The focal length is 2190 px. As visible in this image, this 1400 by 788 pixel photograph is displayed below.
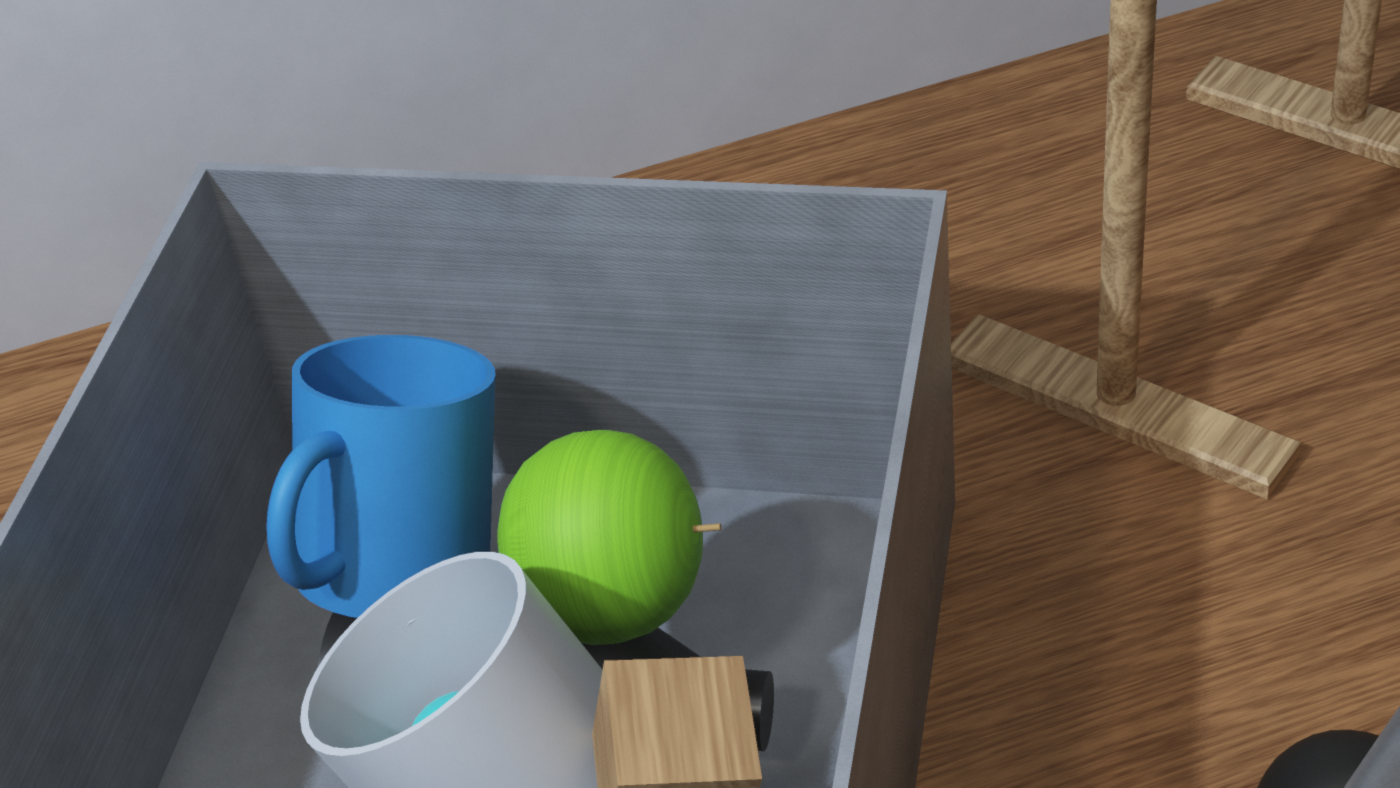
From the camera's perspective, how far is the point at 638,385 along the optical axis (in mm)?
918

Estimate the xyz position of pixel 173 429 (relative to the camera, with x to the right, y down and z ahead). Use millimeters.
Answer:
(-207, 14, 861)

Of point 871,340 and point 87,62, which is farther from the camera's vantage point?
point 87,62

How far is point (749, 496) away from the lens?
948 mm

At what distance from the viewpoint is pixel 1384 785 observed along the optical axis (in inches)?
17.90

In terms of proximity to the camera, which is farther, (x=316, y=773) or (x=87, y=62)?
(x=87, y=62)

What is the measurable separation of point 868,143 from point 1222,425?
271 mm

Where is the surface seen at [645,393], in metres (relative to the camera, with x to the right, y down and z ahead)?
(-0.023, 0.000, 0.921)

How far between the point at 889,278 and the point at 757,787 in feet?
0.830

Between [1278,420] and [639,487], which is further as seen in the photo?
[1278,420]

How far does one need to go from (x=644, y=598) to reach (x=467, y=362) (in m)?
0.136

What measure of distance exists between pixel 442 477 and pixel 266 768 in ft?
0.493

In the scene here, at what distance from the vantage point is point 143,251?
1.060m

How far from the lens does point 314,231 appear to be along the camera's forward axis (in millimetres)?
890

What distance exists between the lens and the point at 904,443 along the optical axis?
72.8 cm

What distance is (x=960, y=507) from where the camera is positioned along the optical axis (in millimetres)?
935

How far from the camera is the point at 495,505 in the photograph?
95.9cm
